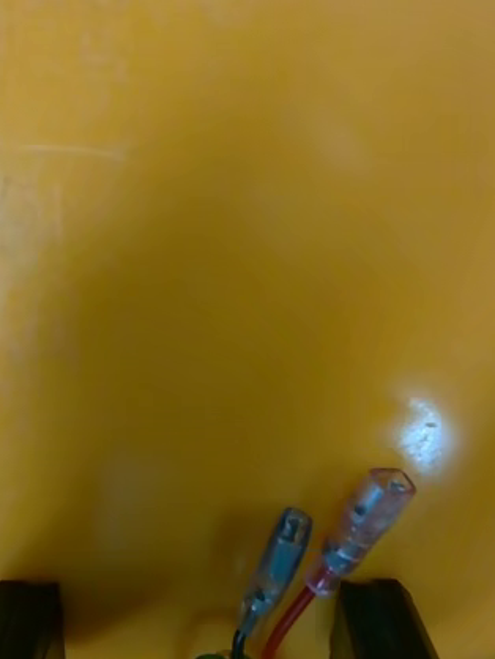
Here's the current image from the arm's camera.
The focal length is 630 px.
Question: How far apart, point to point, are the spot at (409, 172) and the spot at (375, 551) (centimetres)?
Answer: ~5.7 centimetres

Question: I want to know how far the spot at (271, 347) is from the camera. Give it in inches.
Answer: ~3.0 inches

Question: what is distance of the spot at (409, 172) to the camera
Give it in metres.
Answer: ~0.067 metres

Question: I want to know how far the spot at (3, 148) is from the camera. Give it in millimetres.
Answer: ~62 millimetres

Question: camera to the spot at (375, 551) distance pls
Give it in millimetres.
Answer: ~95 millimetres

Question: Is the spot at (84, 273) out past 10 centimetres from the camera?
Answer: nope

